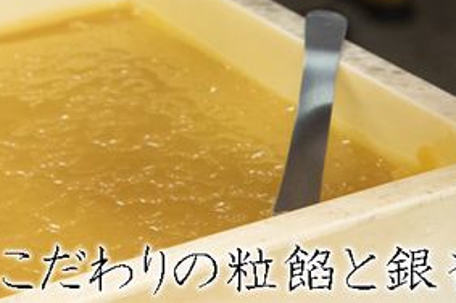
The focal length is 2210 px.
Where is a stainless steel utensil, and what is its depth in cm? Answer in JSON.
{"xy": [313, 112], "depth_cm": 110.9}
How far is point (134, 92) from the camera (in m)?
1.198
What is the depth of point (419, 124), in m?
1.083
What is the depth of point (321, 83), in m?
1.119
